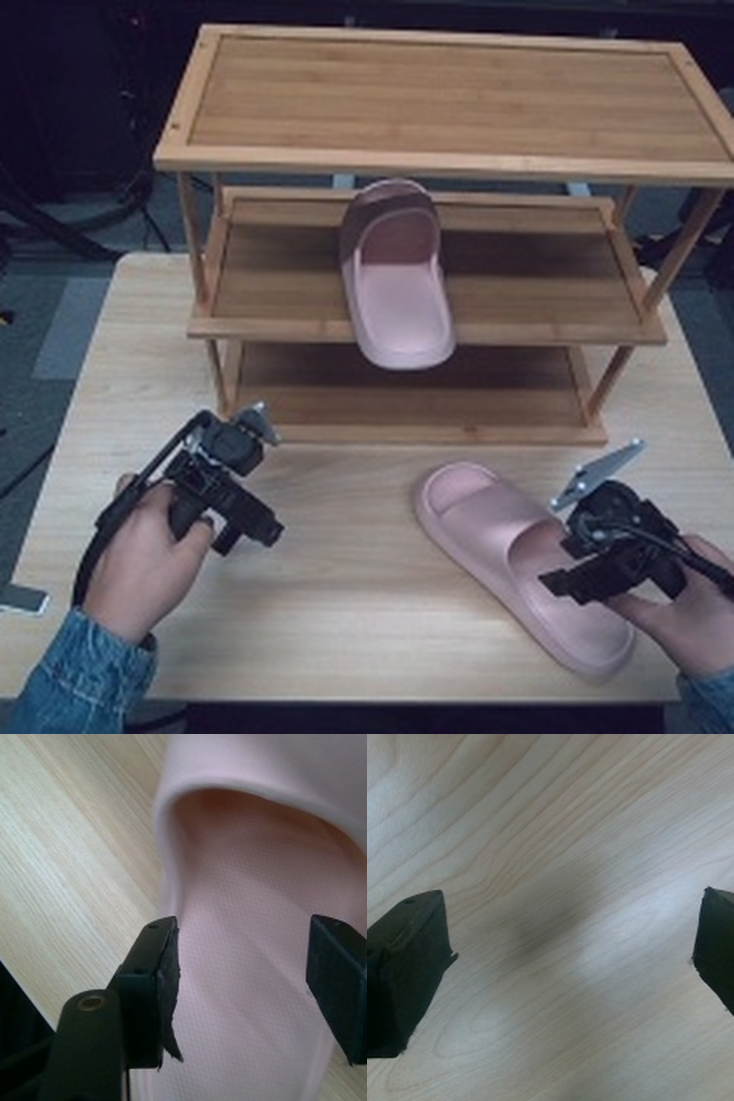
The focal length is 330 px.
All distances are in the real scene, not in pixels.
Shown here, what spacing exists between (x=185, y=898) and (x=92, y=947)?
0.06 meters

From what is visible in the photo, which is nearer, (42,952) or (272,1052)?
(272,1052)

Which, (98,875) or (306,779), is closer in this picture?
(306,779)

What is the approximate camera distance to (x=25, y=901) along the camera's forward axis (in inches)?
7.29

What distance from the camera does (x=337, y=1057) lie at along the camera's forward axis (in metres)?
0.16

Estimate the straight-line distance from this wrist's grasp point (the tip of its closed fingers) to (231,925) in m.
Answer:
0.06

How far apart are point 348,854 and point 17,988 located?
24.3 cm

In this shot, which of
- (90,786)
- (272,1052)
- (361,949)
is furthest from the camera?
(90,786)

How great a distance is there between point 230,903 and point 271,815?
4.7 cm

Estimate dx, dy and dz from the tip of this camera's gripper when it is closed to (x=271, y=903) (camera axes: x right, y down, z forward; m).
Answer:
(0.024, -0.014, 0.053)

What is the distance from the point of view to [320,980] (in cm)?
9.2

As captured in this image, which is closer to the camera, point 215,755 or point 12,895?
point 215,755

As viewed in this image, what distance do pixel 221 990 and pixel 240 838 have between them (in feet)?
0.25

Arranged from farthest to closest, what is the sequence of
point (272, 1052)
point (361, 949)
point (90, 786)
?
point (90, 786)
point (272, 1052)
point (361, 949)

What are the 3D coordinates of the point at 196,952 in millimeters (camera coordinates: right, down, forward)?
(7, 17, 169)

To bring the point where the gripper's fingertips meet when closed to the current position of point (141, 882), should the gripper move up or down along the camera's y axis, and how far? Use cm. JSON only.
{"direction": "up", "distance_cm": 2.4}

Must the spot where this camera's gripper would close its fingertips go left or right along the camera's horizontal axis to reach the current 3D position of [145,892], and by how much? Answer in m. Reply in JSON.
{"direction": "left", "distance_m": 0.039}

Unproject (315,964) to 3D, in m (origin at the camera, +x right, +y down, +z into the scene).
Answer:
(0.040, 0.014, 0.097)

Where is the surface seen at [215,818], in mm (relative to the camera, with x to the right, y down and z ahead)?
(16, -48, 163)

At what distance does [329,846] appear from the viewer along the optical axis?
15.8cm

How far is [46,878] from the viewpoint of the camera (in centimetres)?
18.4

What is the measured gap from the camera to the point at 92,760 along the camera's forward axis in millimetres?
182

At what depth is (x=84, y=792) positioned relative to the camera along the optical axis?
0.18 metres

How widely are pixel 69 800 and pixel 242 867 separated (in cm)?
9.9

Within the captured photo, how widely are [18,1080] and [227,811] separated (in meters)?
0.14

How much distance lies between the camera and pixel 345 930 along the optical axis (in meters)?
0.09

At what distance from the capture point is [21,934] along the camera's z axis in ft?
0.61
